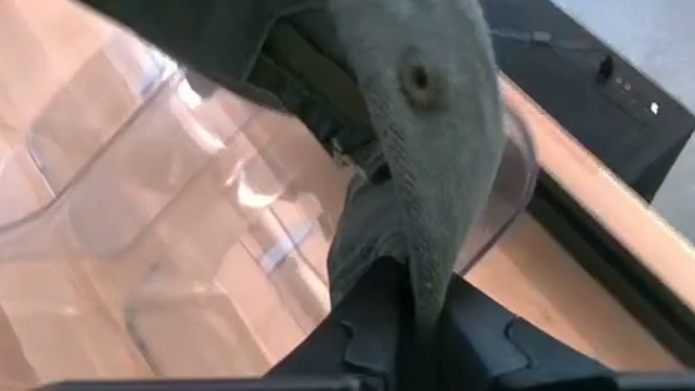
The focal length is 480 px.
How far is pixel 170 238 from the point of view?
33.2cm

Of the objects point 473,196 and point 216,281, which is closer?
point 473,196

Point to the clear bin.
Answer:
(106, 223)

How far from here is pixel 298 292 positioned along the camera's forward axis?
11.54 inches

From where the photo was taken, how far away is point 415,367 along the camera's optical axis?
0.08m

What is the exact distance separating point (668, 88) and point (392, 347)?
1227 millimetres

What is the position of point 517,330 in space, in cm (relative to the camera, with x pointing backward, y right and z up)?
(-6.9, 2.5, -2.0)

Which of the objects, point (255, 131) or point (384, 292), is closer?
point (384, 292)

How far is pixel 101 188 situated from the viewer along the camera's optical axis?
1.182 ft

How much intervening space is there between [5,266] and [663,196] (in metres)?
1.12

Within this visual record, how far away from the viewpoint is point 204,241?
1.057 ft

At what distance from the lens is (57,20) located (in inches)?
16.29

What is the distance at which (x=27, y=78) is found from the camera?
0.41 meters

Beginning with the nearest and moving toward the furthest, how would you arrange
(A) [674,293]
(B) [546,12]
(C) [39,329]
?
1. (A) [674,293]
2. (C) [39,329]
3. (B) [546,12]

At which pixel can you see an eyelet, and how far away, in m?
(417, 78), 0.086 m

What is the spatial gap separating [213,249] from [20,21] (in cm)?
29.5

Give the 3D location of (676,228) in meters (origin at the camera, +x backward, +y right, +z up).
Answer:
(-0.975, 0.689, -0.069)

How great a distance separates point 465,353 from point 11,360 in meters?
0.40

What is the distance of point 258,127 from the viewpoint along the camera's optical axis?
12.85 inches
